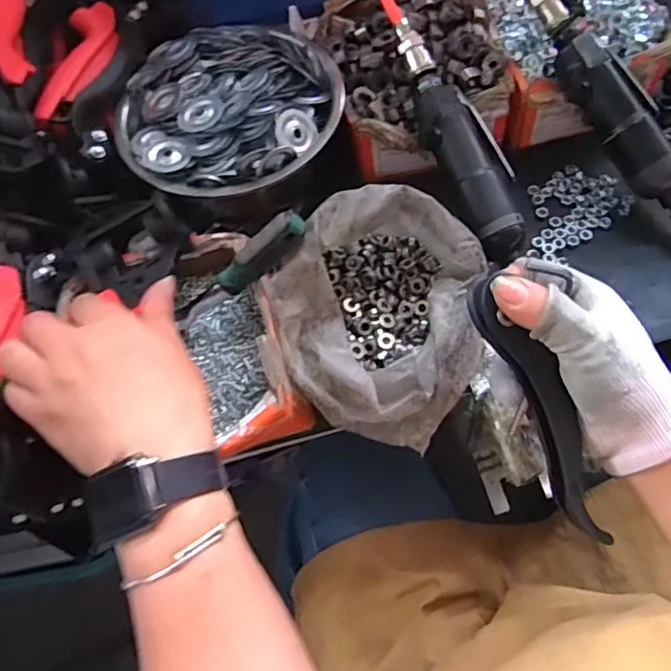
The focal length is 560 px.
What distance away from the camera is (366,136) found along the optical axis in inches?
17.16

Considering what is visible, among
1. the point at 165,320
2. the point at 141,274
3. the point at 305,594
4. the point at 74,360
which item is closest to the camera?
the point at 74,360

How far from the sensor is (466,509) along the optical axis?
1.923ft

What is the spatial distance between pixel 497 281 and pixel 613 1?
34.3 centimetres

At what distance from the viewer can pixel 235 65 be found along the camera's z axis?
45.7cm

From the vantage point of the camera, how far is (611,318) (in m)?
0.284

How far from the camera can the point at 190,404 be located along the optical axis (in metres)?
0.311

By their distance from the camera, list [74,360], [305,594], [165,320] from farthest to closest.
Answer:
[305,594] → [165,320] → [74,360]

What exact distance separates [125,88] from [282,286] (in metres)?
0.253

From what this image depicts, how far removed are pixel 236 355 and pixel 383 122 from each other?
0.213 metres

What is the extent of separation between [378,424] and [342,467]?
0.185m

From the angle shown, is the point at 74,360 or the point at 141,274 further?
the point at 141,274

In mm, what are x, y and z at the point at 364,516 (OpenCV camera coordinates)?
(30, 167, 527)

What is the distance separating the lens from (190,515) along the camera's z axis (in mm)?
281

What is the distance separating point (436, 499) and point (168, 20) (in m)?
0.524

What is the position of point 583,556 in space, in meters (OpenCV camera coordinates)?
(0.239, 0.210, 0.523)

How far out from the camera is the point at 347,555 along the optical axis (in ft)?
1.543

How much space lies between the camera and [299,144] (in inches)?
17.32

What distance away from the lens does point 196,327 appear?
426 millimetres

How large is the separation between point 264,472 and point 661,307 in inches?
25.49

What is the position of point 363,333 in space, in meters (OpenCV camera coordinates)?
(0.023, -0.003, 0.405)

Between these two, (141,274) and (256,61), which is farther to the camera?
(256,61)

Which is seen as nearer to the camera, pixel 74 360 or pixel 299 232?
pixel 74 360
